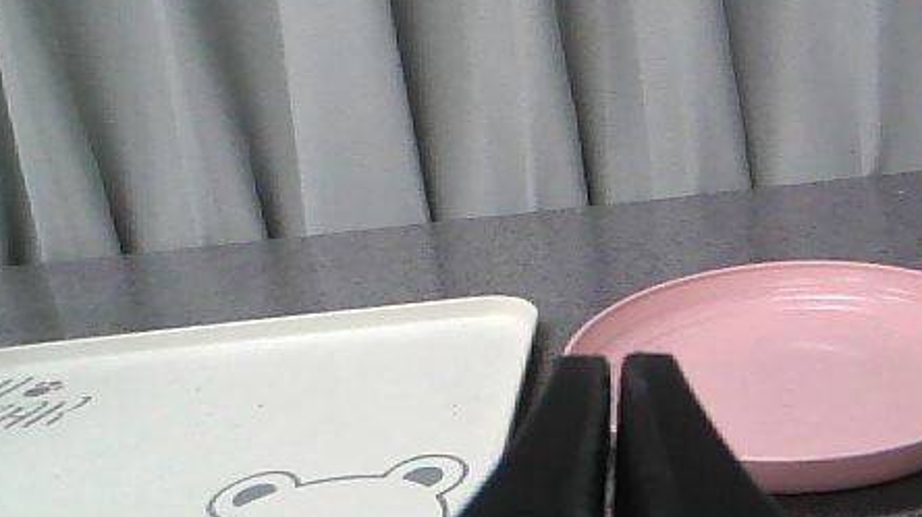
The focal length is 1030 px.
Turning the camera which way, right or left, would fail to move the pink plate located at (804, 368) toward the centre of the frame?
left
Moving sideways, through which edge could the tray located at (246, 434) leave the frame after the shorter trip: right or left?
left
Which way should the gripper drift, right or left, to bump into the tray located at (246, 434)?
left
